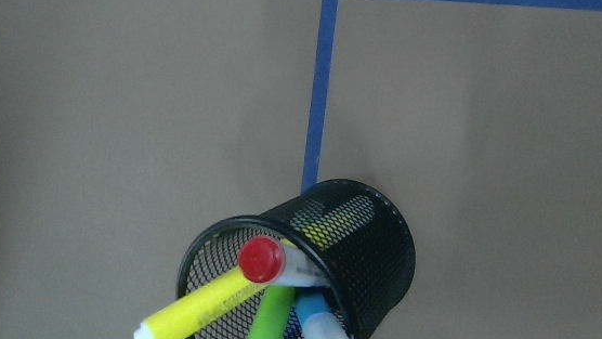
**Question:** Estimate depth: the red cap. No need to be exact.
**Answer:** 171 millimetres

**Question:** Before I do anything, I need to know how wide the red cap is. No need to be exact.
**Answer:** 16 millimetres

